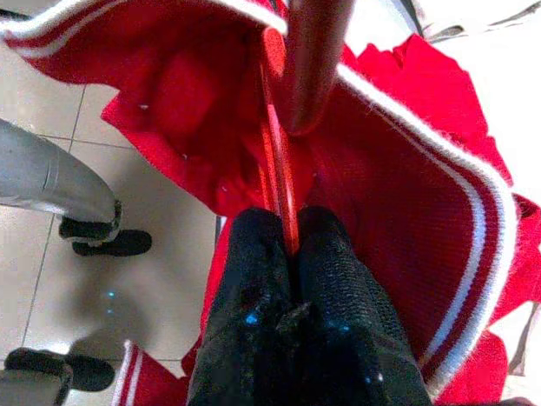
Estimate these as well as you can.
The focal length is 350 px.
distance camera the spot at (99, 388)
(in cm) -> approx. 66.8 centimeters
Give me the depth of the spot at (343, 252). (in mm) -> approx. 70 millimeters
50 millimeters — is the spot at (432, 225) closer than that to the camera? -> no
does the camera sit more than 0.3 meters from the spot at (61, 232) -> yes
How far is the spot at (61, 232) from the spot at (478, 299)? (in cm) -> approx. 59.7 centimeters
